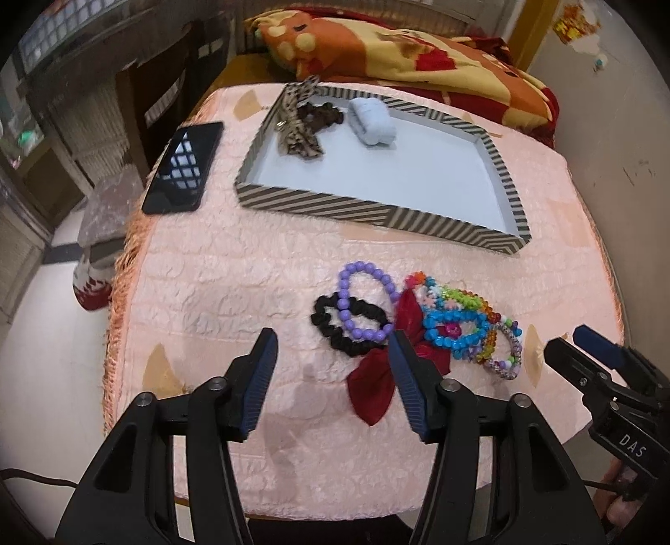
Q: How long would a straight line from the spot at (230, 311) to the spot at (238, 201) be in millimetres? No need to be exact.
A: 117 mm
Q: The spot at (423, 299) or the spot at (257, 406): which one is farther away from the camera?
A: the spot at (423, 299)
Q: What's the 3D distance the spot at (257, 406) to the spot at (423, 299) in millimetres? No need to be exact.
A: 183 mm
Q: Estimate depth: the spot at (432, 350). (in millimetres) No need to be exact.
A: 194 mm
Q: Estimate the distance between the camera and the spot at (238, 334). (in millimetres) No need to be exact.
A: 198 mm
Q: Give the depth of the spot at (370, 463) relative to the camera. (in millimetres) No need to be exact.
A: 165 mm
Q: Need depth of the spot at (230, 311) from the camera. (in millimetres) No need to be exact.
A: 205 mm
